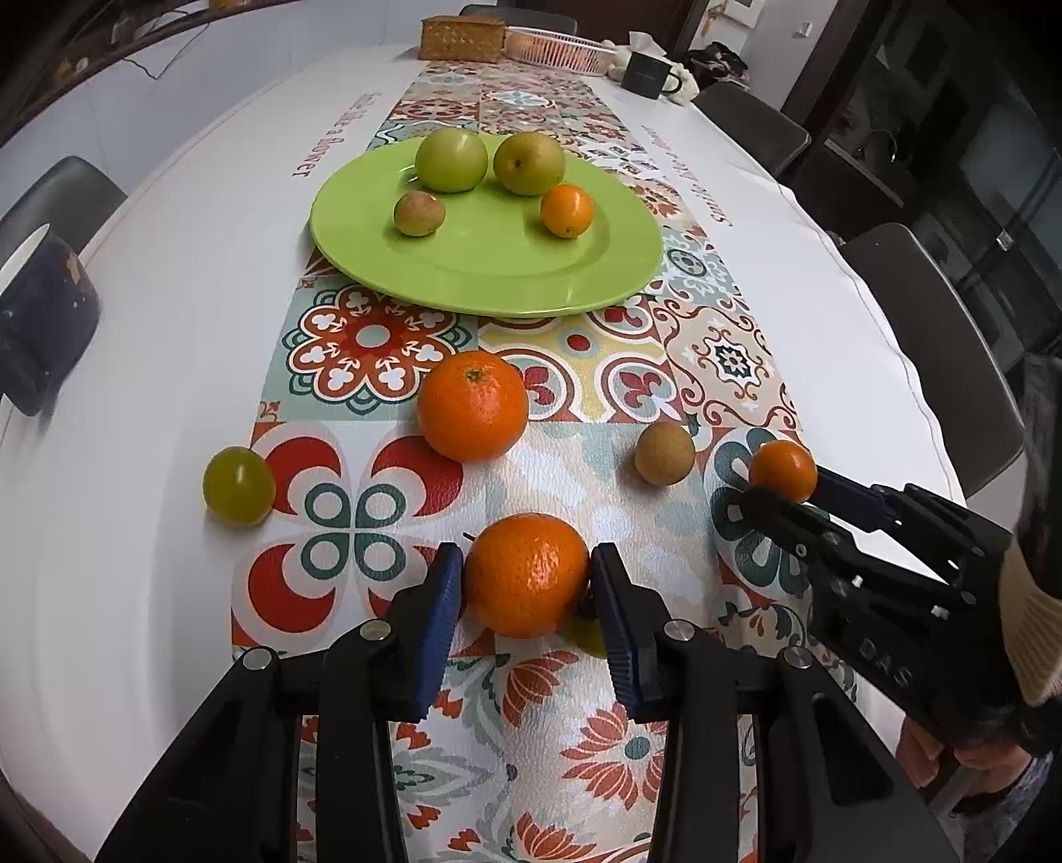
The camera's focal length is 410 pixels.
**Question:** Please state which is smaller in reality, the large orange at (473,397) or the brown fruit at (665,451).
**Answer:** brown fruit

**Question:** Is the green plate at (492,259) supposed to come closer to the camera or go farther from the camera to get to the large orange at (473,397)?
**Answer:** closer

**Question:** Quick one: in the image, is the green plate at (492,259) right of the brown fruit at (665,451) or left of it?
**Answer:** left

